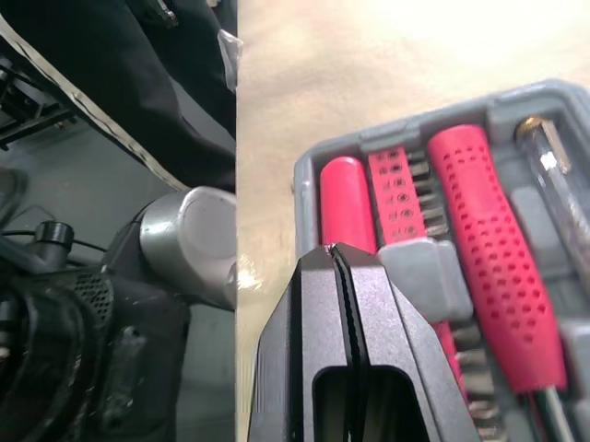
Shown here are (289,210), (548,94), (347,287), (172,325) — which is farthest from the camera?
(172,325)

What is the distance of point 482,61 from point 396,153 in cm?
8.0

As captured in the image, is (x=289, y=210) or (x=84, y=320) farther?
(x=84, y=320)

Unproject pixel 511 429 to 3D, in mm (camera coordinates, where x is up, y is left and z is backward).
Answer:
(-61, -63, -105)

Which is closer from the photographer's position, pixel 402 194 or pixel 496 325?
pixel 496 325

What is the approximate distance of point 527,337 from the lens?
110 millimetres

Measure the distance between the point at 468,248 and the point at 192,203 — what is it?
0.752ft

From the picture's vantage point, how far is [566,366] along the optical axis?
10.7cm

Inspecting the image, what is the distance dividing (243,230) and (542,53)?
0.571 ft

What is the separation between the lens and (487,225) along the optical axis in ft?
0.42

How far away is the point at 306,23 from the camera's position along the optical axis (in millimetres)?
264

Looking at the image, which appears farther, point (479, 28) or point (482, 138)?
point (479, 28)

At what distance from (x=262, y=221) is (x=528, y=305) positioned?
0.12m

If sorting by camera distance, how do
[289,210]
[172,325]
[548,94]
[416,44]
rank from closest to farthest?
[548,94] < [289,210] < [416,44] < [172,325]

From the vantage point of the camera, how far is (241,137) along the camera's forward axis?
0.23 meters

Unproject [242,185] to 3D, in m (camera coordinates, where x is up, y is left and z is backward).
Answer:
(0.020, 0.029, -0.208)

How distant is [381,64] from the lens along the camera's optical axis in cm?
21.5

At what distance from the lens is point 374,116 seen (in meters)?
0.20

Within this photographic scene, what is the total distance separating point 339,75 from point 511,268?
0.504 ft

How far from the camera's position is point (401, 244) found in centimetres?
13.7

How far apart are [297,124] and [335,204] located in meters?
0.08

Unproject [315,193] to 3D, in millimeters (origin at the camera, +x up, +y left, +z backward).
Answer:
(12, -10, -166)

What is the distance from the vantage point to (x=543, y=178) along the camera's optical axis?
0.14 metres
